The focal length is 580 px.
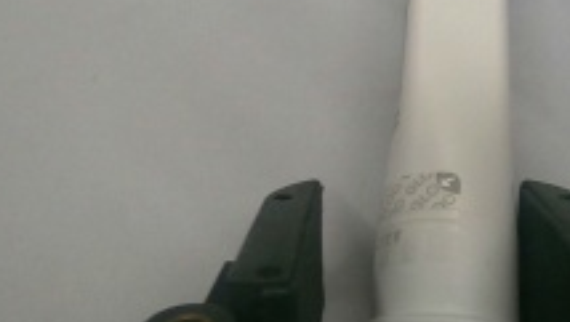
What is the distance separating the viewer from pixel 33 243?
12.0cm

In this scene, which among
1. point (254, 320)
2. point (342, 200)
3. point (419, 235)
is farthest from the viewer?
point (342, 200)

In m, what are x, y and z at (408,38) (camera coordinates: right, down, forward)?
(0.024, -0.023, 0.108)

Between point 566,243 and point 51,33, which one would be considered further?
point 51,33

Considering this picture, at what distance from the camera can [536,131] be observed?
0.385 ft

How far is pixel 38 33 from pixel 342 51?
7.0 centimetres

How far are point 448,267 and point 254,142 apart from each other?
55 mm

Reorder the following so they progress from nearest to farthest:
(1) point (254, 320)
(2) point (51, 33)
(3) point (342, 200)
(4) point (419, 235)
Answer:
(1) point (254, 320) → (4) point (419, 235) → (3) point (342, 200) → (2) point (51, 33)

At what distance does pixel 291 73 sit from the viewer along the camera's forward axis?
130mm

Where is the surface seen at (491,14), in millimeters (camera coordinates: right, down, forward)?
(39, -28, 107)

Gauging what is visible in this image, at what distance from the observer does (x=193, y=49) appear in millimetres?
136

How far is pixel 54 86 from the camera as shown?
13.6cm

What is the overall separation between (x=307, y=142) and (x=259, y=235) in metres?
0.05

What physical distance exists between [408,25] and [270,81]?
0.03 meters

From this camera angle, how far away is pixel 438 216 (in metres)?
0.09

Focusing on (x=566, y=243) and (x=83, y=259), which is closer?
(x=566, y=243)

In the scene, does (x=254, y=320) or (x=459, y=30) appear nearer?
(x=254, y=320)

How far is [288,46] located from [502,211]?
6.5cm

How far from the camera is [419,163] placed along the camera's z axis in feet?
0.30

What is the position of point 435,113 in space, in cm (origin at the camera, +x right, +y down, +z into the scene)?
(2.6, -0.8, 9.7)

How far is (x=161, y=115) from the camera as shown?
12.9cm

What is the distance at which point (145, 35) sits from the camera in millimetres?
139
